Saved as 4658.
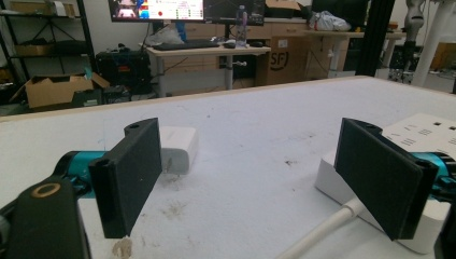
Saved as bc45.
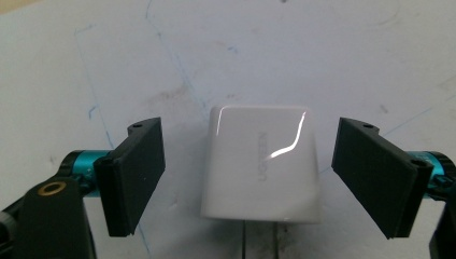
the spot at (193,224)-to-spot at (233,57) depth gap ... 4 cm
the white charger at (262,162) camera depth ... 9 cm
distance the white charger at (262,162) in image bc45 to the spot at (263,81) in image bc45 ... 6 cm
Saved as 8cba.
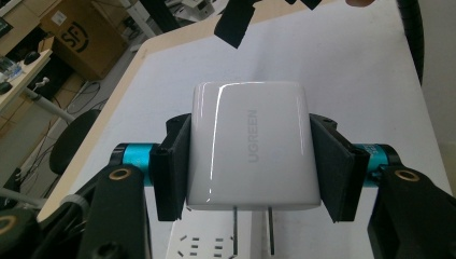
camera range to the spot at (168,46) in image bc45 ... 15 cm
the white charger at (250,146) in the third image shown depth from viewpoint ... 9 cm
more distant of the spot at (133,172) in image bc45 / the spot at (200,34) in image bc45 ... the spot at (200,34) in image bc45
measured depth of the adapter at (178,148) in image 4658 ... 21 cm
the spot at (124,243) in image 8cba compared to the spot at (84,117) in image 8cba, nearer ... the spot at (124,243) in image 8cba
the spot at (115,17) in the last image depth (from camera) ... 253 cm
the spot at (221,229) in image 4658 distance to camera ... 17 cm
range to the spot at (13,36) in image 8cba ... 201 cm
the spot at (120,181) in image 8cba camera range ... 6 cm
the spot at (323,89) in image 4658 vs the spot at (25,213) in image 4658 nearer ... the spot at (25,213) in image 4658
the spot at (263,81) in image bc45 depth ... 14 cm
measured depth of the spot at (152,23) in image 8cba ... 216 cm
